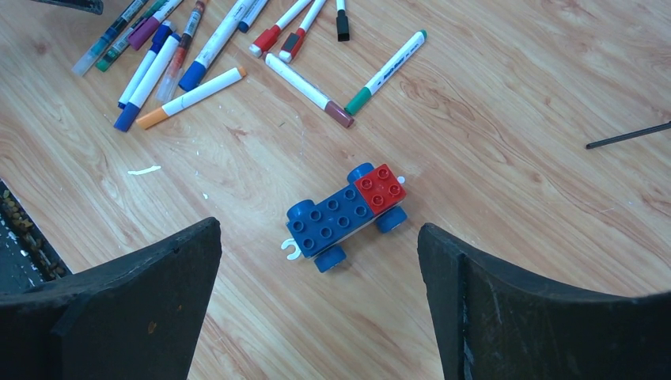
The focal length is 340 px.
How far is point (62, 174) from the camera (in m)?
0.343
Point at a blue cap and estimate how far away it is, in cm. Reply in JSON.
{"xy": [194, 74], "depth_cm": 35.2}
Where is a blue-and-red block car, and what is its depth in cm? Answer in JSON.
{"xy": [322, 223], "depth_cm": 26.8}
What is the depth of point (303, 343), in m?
0.289
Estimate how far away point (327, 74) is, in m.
0.358
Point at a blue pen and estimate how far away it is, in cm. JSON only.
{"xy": [87, 59], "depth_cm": 37.2}
